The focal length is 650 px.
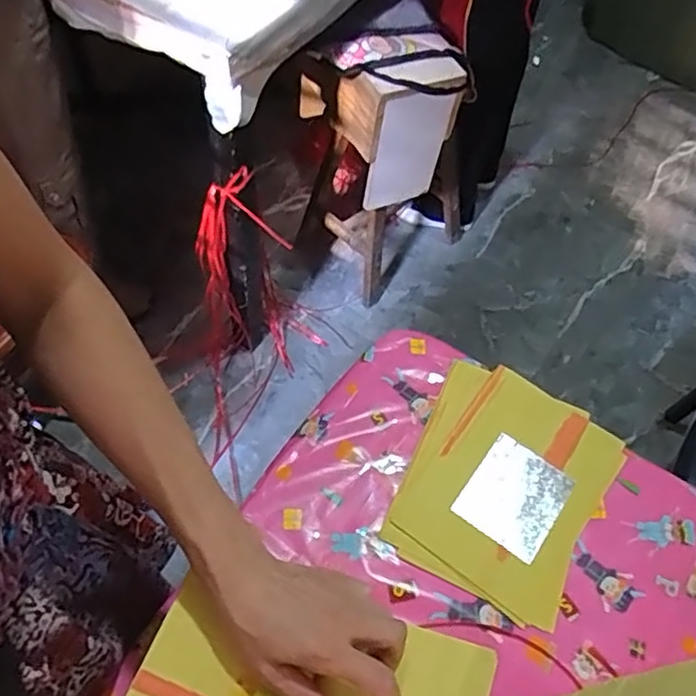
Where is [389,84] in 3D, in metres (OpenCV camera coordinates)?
(0.077, -0.491, 1.204)

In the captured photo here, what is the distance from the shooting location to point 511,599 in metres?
0.61

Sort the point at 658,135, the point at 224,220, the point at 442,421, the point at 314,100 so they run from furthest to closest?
the point at 658,135 > the point at 314,100 > the point at 224,220 > the point at 442,421

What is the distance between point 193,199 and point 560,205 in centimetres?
104.2

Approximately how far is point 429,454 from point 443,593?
14.0 cm

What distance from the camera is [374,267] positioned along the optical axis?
172.5cm

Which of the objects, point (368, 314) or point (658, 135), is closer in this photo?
point (368, 314)

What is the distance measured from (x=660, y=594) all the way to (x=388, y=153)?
3.193 feet

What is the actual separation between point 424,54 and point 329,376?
2.414ft

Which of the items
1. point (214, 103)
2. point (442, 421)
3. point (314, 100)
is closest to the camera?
point (442, 421)

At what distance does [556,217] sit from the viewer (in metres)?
1.84

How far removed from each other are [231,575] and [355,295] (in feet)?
4.33

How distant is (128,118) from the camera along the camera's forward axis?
1.73 meters

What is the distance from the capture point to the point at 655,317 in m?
1.70

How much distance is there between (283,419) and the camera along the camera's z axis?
4.923ft

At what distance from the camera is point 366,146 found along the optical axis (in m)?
1.32

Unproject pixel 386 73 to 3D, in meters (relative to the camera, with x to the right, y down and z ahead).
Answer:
(0.071, -0.509, 1.200)

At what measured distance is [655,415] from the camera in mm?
1542

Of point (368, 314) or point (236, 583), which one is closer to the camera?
point (236, 583)

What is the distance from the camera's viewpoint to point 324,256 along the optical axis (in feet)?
5.79

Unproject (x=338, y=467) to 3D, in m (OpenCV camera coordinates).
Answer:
(-0.010, 0.124, 0.670)

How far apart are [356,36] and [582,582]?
1040 millimetres
